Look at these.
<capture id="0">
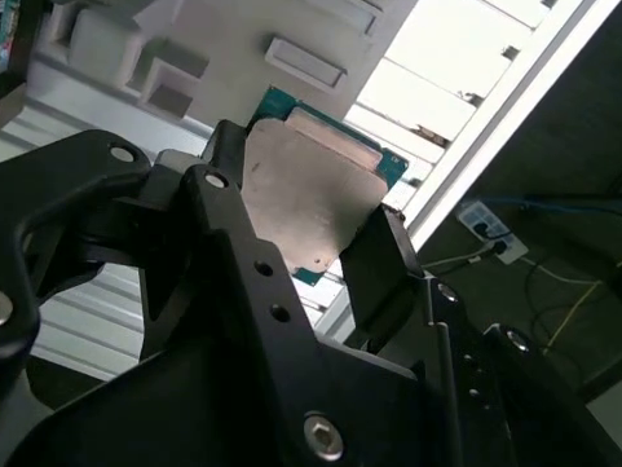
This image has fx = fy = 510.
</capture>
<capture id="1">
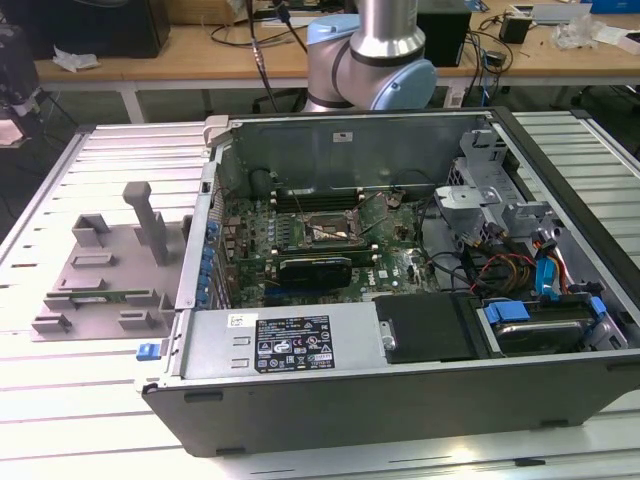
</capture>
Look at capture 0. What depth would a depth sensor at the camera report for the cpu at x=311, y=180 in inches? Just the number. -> 5.8
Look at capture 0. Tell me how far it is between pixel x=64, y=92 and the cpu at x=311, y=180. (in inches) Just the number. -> 12.5
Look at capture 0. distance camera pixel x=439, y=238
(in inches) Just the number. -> 57.3
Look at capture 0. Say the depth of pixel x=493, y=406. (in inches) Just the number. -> 3.6
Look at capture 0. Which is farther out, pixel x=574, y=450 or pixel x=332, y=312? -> pixel x=332, y=312
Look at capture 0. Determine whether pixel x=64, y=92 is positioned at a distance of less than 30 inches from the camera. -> yes
